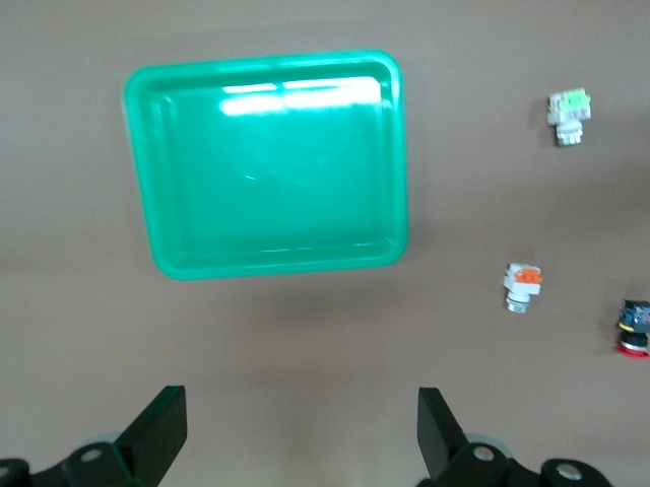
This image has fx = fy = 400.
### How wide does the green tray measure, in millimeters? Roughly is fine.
about 333 mm

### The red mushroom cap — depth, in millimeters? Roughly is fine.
about 544 mm

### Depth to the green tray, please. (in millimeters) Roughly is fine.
about 483 mm

